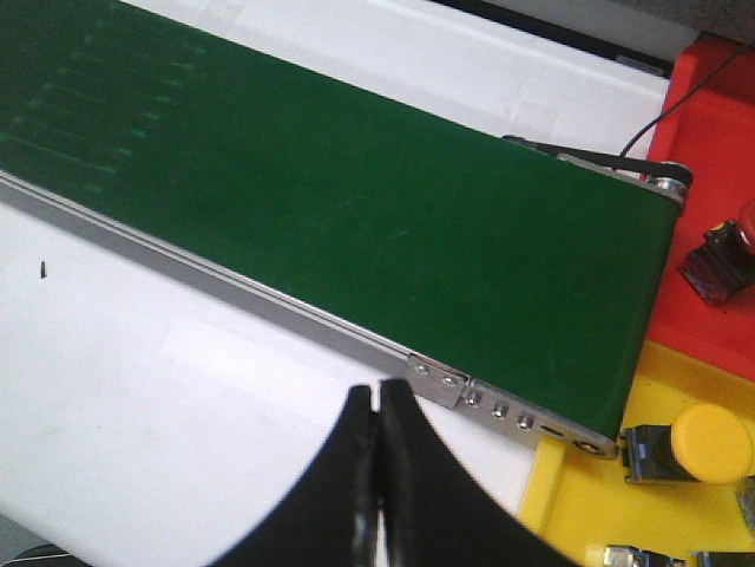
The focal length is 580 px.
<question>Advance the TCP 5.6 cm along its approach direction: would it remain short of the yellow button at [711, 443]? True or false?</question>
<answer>true</answer>
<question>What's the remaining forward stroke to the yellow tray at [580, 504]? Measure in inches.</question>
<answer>About 6.6 in, forward only.</answer>
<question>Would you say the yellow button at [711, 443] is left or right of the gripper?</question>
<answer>Looks like right.</answer>
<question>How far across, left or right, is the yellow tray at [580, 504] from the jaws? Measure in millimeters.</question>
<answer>It's 117 mm right.</answer>
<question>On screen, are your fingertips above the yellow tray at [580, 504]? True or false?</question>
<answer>True.</answer>
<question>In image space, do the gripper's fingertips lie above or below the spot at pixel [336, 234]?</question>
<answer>The gripper's fingertips appear below the spot at pixel [336, 234] in the photo.</answer>
